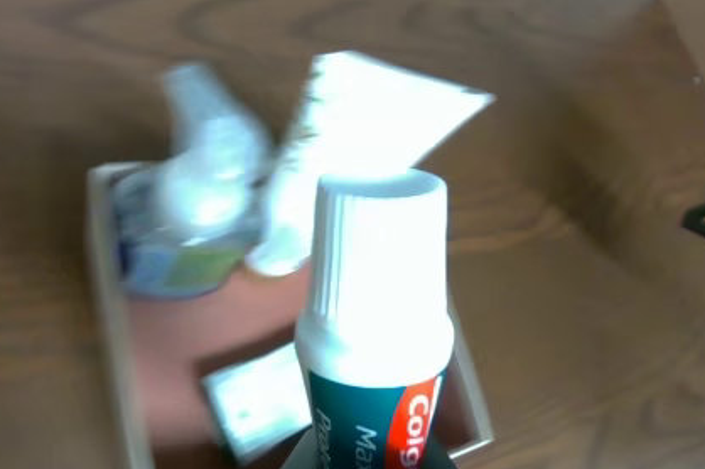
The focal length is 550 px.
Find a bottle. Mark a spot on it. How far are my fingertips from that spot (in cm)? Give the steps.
Where the fingertips would meet: at (352, 457), depth ≈ 9.5 cm
Bottle: at (373, 326), depth ≈ 6.5 cm
Forward = object depth - fingertip depth = 6.5 - 9.5 = -3.0 cm
Right of the fingertips ≈ 0.3 cm
Down from the fingertips ≈ -2.6 cm
Distance = √(forward² + right² + down²) = √((-3.0)² + 0.3² + (-2.6)²) = 4.0 cm
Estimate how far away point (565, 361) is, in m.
0.500
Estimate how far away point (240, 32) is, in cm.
46.4
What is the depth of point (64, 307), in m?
0.330
